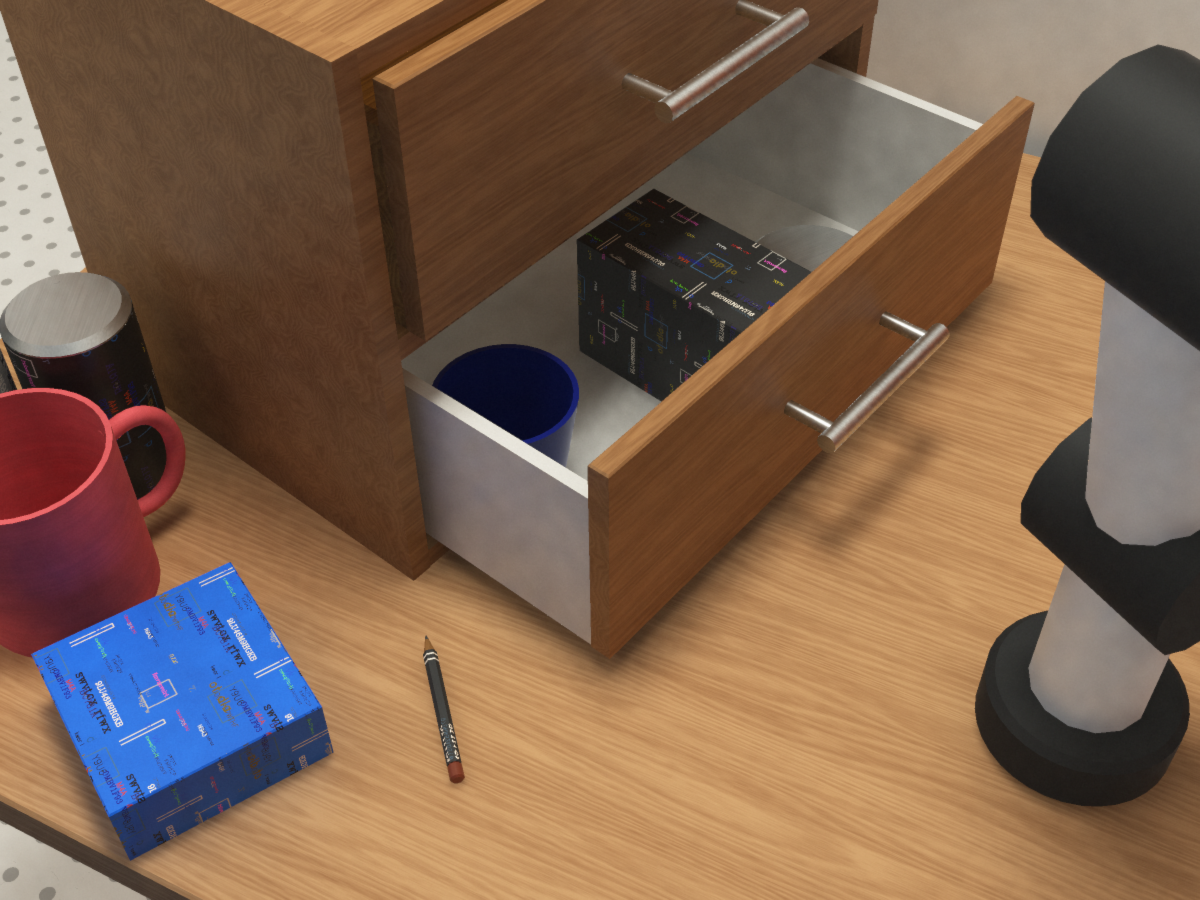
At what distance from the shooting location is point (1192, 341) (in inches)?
17.43

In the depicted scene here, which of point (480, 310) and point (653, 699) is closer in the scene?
point (653, 699)

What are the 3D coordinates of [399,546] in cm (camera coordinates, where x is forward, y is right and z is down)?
(75.5, -10.5, 5.0)

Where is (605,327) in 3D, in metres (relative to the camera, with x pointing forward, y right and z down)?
(0.837, 0.003, -0.071)

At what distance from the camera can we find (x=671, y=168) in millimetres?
1001

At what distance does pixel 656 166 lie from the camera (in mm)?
742

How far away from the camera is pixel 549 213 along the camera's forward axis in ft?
2.250

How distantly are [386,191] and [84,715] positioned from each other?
0.278 metres

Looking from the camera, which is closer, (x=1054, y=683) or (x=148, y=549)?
(x=1054, y=683)

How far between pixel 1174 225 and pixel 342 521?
1.598 ft

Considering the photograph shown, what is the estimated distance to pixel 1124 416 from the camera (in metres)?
0.512

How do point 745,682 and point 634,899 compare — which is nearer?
point 634,899

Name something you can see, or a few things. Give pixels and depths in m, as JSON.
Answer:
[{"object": "mug", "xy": [82, 533], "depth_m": 0.688}, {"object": "pencil", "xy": [443, 713], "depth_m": 0.702}]

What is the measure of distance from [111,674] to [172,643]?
3.1 centimetres

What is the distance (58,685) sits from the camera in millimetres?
675

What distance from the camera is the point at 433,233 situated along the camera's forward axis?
0.624 m

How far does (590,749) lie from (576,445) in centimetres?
19.0

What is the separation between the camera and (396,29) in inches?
22.26
